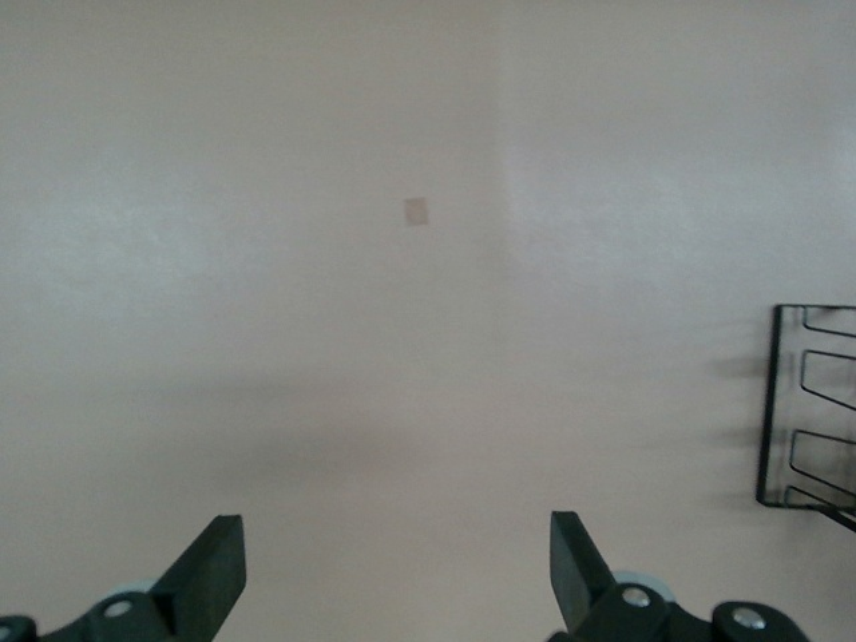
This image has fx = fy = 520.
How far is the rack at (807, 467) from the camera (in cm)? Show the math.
Real size ≈ 22.7 cm
Edges: (805, 305), (805, 508)
Size in pixels = 508 - 305 = 203 px
Distance = focal length × real size / size in pixels = 520 × 22.7 / 203 = 58.1 cm
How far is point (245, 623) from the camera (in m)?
0.606
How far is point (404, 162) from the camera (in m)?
0.563
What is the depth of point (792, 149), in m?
0.549
